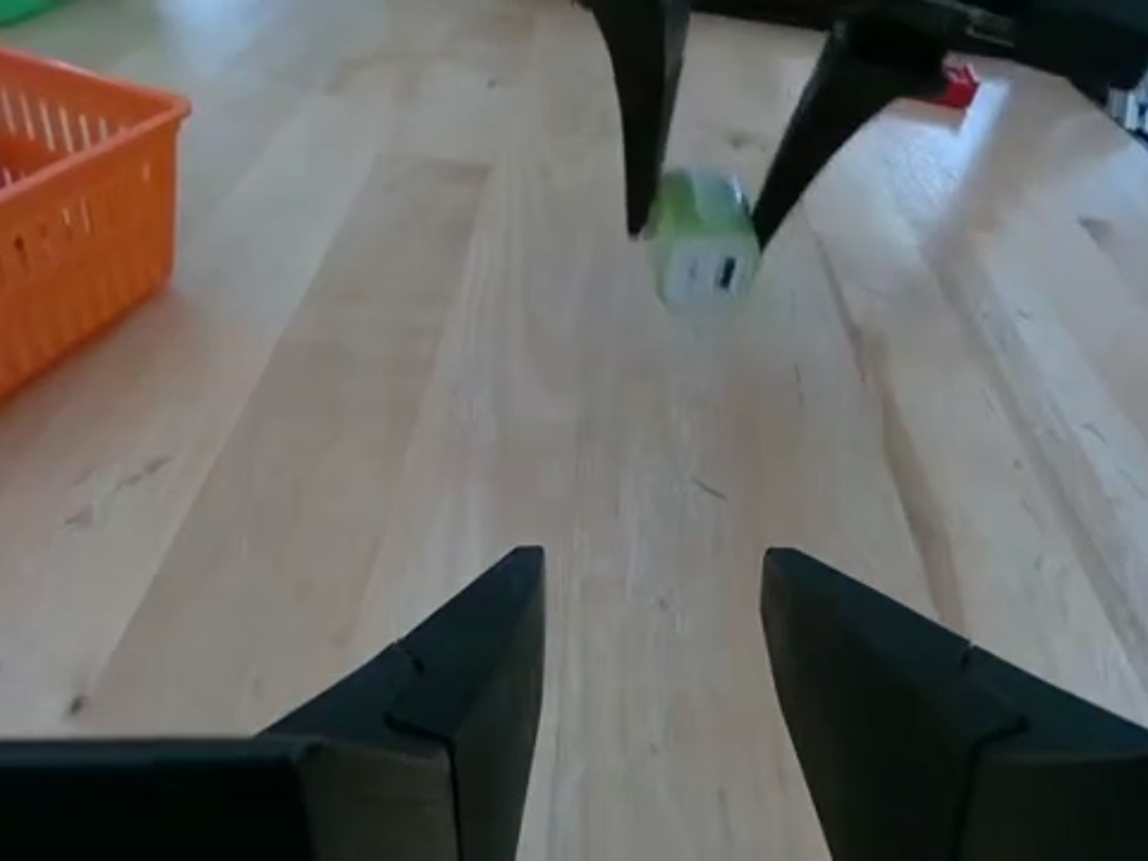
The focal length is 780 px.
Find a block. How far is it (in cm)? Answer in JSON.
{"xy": [701, 240], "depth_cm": 23.2}
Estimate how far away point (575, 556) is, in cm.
19.0
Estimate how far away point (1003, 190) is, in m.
0.384
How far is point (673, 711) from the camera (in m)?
0.165
